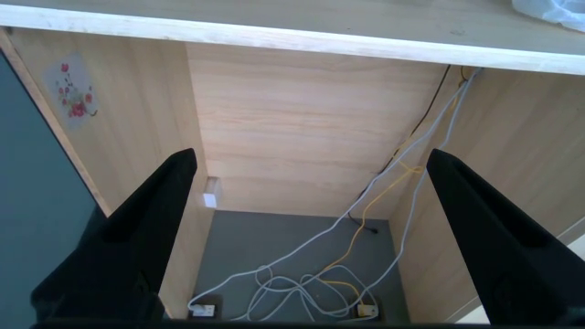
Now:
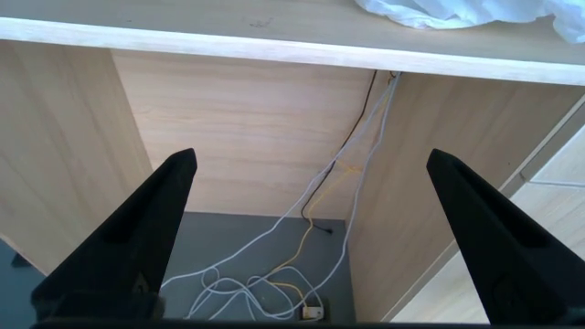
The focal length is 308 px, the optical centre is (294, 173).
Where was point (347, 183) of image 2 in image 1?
[398, 182]
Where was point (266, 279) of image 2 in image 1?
[318, 277]
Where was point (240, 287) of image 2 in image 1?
[295, 285]
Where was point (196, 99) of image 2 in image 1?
[263, 100]
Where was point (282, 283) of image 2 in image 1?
[337, 282]
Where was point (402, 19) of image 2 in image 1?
out of view
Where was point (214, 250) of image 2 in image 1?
[264, 250]
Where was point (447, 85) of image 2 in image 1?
[544, 87]
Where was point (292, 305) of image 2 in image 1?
[346, 303]
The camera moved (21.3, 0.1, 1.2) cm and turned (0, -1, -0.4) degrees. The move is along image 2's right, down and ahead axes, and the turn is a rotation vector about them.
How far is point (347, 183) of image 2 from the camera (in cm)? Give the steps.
Same point in image 1: (398, 182)
Lens distortion: small
Without the rotation = (398, 182) rotated by (0, 1, 0.4) degrees = (404, 183)
Disparity in x = 404 - 347 = 57 px
Pixels from centre = 404 - 294 = 110 px
Depth = (focal length * move right - pixels from centre * move ahead) / disparity = (308 * 21.3 - 110 * 1.2) / 57 = (6560.4 - 132) / 57 = 6428.4 / 57 = 112.8 cm
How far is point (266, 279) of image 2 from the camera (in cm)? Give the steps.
Same point in image 1: (318, 277)
Lens distortion: small
Without the rotation = (318, 277) rotated by (0, 1, 0.4) degrees = (323, 277)
Disparity in x = 323 - 266 = 57 px
Pixels from centre = 323 - 294 = 29 px
Depth = (focal length * move right - pixels from centre * move ahead) / disparity = (308 * 21.3 - 29 * 1.2) / 57 = (6560.4 - 34.8) / 57 = 6525.6 / 57 = 114.5 cm
